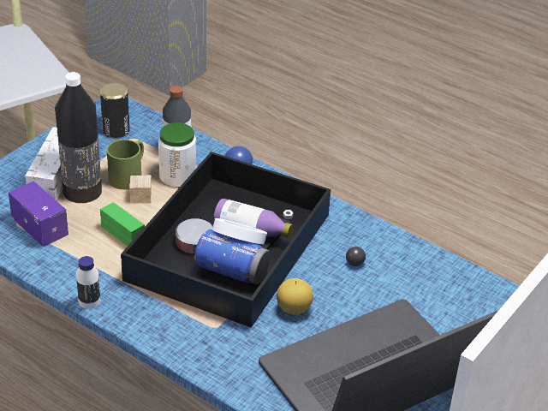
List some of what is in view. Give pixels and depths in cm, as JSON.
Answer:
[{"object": "bottle", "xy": [87, 283], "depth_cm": 226.3}, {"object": "mug", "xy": [124, 162], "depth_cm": 256.1}]

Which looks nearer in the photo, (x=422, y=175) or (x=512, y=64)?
(x=422, y=175)

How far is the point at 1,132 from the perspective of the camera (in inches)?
158.33

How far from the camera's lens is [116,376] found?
315.2cm

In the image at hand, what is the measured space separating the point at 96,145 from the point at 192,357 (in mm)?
566

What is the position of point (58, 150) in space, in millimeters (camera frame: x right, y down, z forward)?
(-494, -127, 2606)

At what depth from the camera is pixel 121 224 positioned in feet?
7.99

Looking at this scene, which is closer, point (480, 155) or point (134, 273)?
point (134, 273)

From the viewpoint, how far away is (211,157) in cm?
261.1

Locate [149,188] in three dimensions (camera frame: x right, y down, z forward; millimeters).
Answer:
(-280, -37, 2548)

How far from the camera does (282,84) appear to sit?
4333 mm

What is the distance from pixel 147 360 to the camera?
87.50 inches

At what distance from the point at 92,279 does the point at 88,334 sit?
3.446 feet

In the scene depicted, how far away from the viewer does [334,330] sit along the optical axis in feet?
7.44

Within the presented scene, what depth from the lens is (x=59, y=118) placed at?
95.84 inches

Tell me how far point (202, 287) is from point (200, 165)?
38.8cm

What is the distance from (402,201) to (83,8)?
1.73m

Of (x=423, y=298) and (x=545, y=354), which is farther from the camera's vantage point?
(x=423, y=298)
